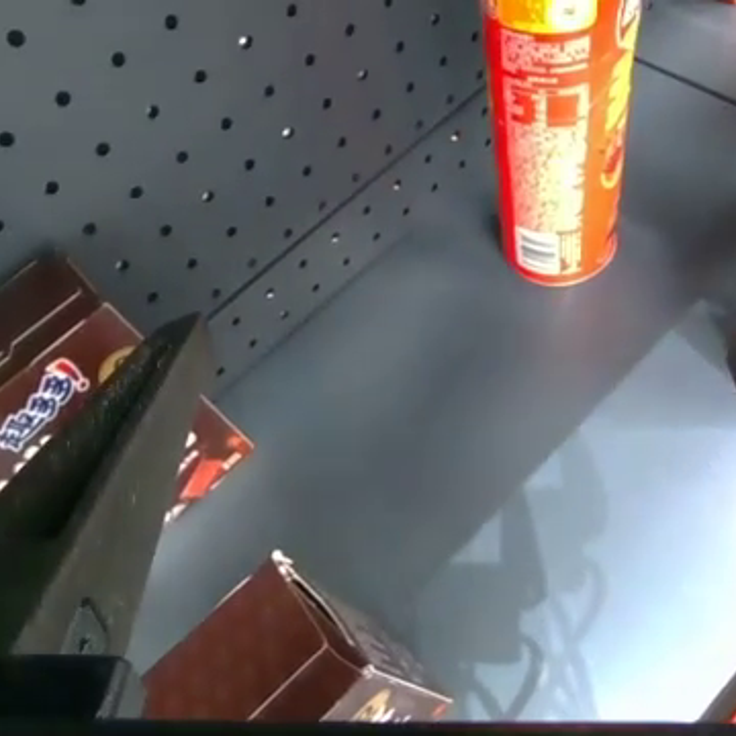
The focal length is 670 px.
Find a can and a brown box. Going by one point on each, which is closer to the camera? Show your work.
Can: at (561, 41), depth ≈ 24.5 cm
Brown box: at (287, 657), depth ≈ 16.9 cm
Compare the depths: 16.9 < 24.5
Closer: brown box
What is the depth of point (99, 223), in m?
0.274
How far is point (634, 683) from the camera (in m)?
0.277
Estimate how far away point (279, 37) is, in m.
0.281
